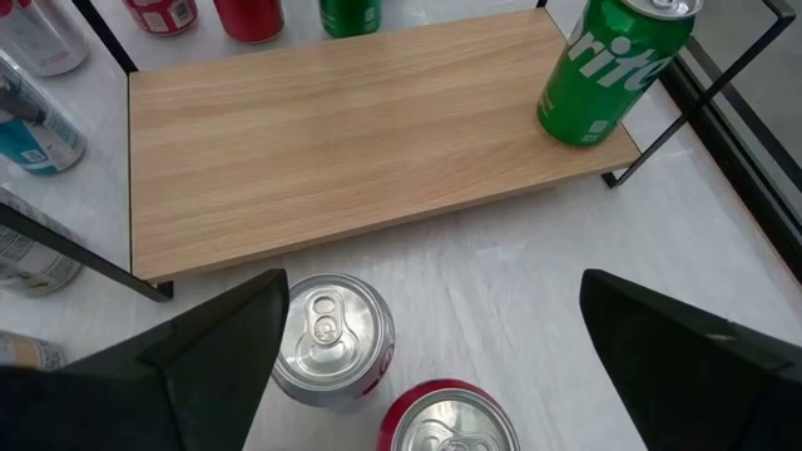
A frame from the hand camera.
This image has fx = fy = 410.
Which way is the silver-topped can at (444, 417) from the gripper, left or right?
Right.
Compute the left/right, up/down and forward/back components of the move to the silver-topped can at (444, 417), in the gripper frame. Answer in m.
0.010 metres right / 0.086 metres down / 0.041 metres forward.
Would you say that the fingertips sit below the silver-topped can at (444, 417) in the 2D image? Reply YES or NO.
NO.
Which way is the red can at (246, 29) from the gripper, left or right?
Left.
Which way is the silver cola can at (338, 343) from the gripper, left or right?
Left.
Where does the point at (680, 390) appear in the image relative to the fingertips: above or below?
Below.
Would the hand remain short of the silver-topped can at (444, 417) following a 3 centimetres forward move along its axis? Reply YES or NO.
YES.
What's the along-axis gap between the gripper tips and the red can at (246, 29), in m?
0.359 metres.
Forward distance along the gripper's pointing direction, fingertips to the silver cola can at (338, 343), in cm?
5.9 centimetres.
